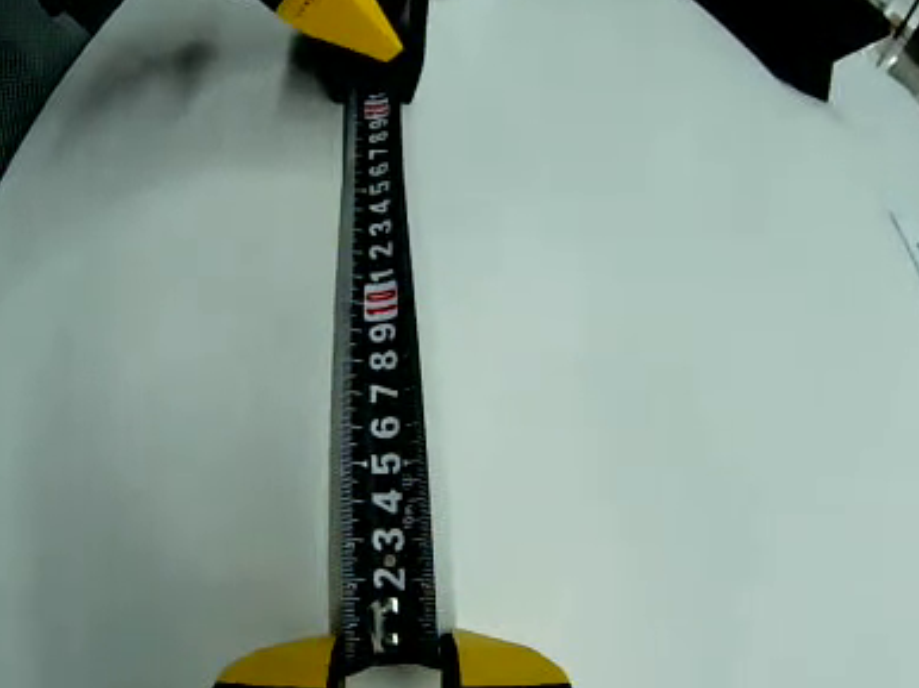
Please work out how wide the black tape measure is. (in centimeters) No need to be exact. 2
Looking at this photo, what's the depth of the black tape measure in centimeters? No need to be exact. 12
